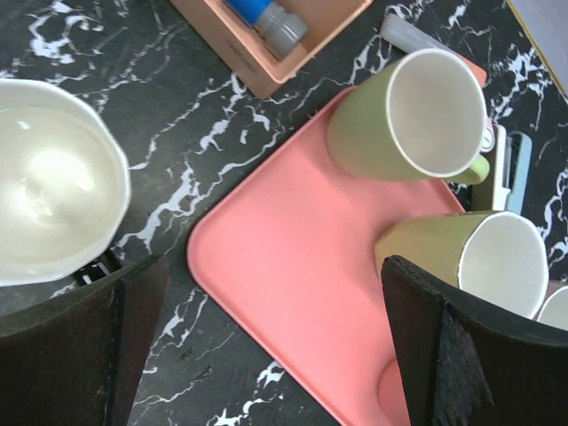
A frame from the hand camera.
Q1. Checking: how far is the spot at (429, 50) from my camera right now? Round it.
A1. 9 inches

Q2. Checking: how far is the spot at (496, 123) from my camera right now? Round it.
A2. 14 inches

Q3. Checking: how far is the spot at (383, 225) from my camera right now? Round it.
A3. 14 inches

